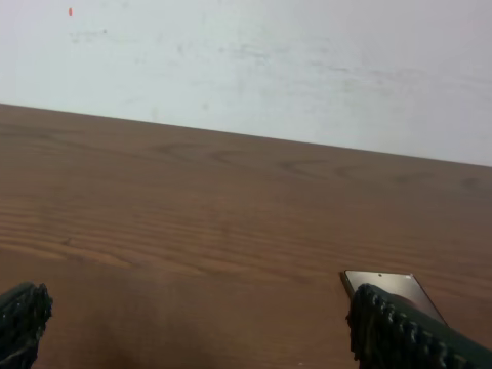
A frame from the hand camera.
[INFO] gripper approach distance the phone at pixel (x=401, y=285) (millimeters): 187
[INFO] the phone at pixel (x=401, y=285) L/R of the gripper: right
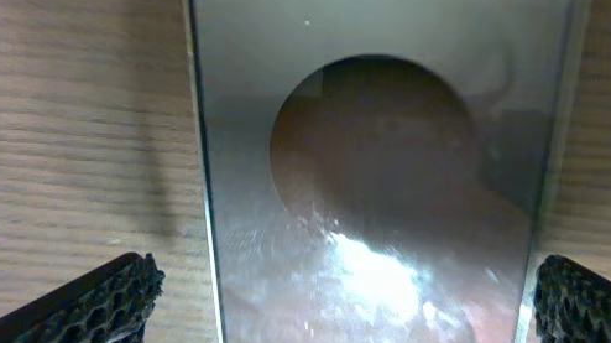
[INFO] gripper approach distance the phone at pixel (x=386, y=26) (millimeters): 19
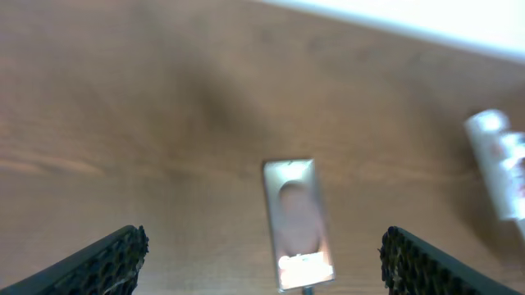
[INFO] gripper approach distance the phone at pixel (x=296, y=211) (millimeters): 222
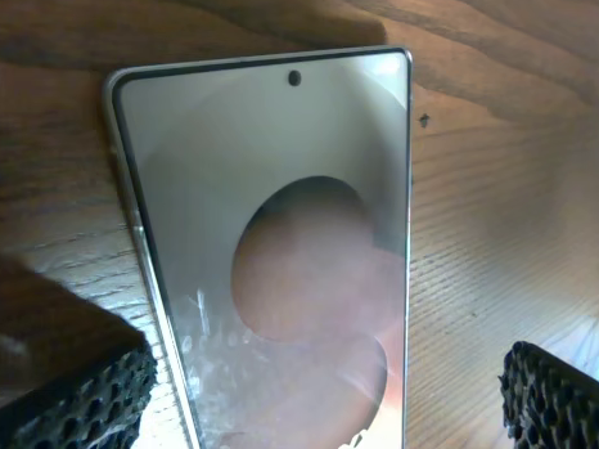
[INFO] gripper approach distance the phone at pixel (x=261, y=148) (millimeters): 21
